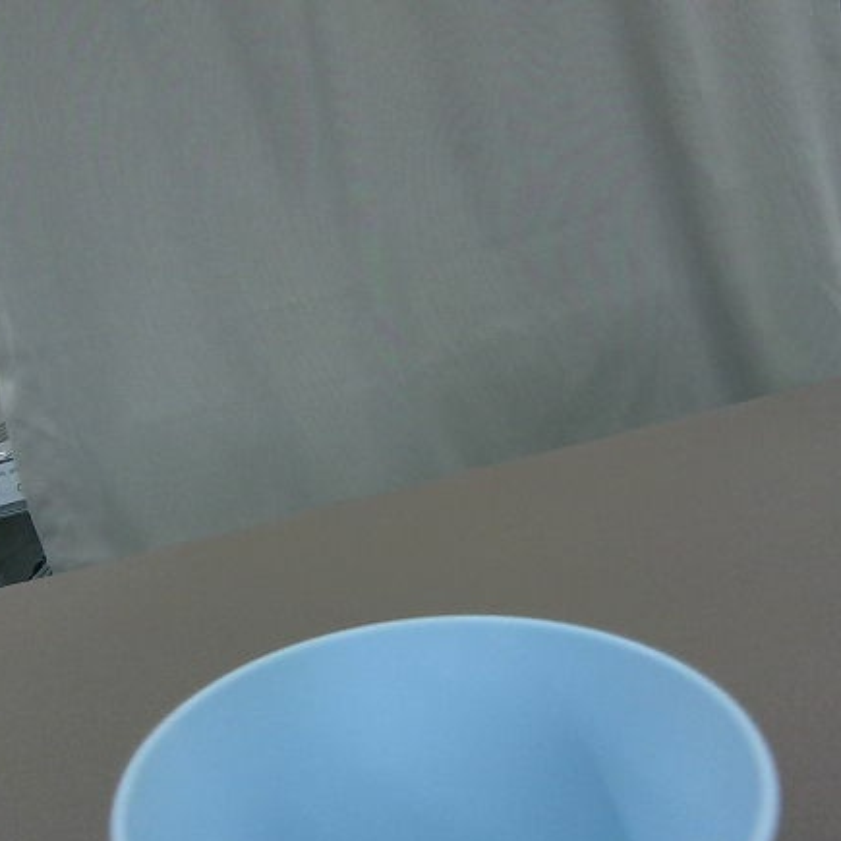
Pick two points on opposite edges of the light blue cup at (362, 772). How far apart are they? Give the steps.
Actual size ≈ 9.5 cm
Edges: (126, 772), (774, 772)
Size in the image = 774 − 126 = 648 px
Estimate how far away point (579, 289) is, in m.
1.07
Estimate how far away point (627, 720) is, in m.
0.16
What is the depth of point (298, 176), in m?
1.03
